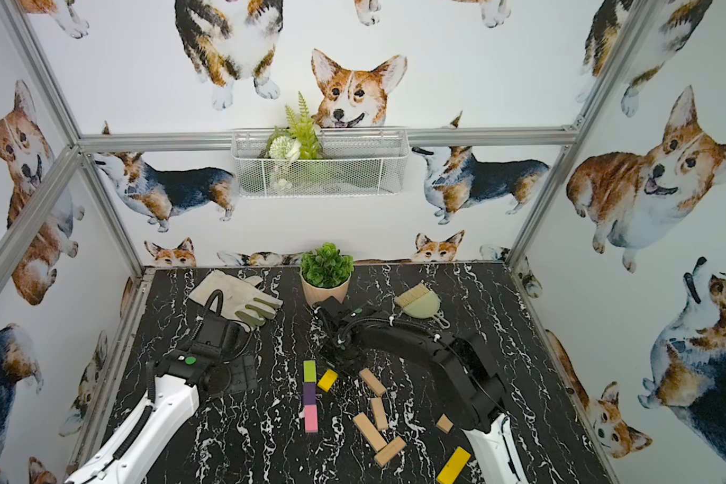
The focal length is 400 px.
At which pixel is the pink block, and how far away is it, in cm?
(310, 414), 92.1 cm
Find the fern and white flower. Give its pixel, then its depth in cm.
(298, 140), 83.4 cm
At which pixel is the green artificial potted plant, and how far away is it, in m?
(327, 266), 1.028 m
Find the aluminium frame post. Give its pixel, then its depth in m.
(8, 0), 0.714 m
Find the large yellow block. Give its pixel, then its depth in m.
(458, 459), 0.857 m
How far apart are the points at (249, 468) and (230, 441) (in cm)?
7.6
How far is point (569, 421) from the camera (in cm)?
91.8
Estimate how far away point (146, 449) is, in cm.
47.0
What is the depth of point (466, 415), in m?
0.57
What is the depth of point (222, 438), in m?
0.89
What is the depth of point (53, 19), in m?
0.77
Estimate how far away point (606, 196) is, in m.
0.90
